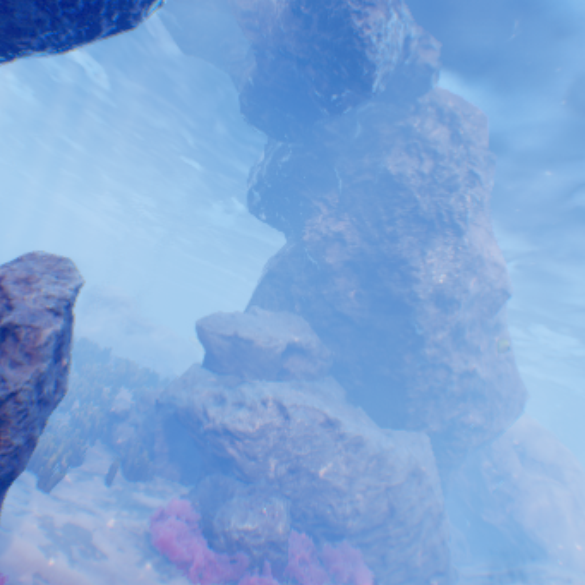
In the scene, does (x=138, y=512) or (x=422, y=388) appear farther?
(x=422, y=388)

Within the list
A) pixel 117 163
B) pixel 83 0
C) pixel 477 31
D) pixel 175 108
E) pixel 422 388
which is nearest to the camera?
pixel 83 0

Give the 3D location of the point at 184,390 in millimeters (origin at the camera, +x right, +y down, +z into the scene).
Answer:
(-2664, 2307, 13919)

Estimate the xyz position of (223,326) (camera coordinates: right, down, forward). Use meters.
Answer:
(-1.83, 0.82, 14.86)

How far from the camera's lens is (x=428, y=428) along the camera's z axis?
16.9 m

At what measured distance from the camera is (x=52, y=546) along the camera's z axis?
878 centimetres

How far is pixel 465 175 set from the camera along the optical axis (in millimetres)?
14631

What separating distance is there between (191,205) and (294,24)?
28962mm

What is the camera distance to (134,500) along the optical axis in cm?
1257

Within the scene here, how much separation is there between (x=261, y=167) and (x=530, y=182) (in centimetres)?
911

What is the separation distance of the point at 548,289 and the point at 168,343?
21.2 metres

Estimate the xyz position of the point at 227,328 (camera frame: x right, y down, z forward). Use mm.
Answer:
(-1738, 864, 14846)

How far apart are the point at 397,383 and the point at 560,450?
12.4 meters

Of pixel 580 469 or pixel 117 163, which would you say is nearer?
pixel 580 469

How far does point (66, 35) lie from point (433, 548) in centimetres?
1475

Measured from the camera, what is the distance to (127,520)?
37.1ft

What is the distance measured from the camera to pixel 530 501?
2191 centimetres

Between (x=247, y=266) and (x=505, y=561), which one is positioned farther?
(x=247, y=266)

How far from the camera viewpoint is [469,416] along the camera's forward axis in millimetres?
18121

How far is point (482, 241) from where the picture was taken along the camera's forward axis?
655 inches

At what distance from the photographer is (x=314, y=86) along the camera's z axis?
11913mm

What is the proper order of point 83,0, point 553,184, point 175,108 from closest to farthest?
point 83,0
point 553,184
point 175,108

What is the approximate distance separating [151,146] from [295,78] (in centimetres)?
1921
